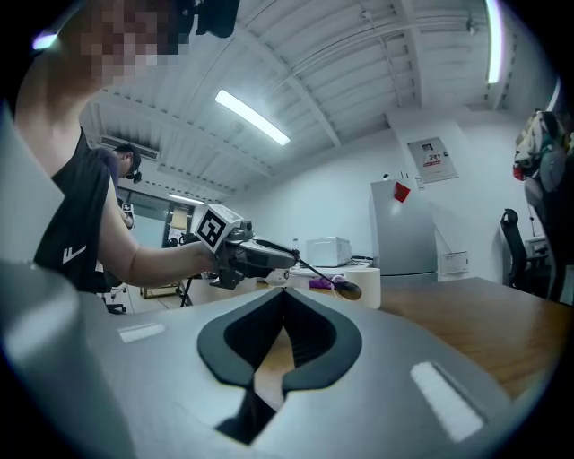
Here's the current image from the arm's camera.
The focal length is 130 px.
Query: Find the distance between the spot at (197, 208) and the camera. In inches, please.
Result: 154.5 inches
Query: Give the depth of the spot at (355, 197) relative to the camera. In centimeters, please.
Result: 180.0 centimeters
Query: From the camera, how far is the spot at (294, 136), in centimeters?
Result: 215.1 centimeters
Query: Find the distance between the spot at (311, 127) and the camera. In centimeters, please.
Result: 194.8 centimeters
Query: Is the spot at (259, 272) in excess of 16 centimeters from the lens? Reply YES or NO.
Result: YES
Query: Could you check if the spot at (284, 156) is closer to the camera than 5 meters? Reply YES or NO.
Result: YES
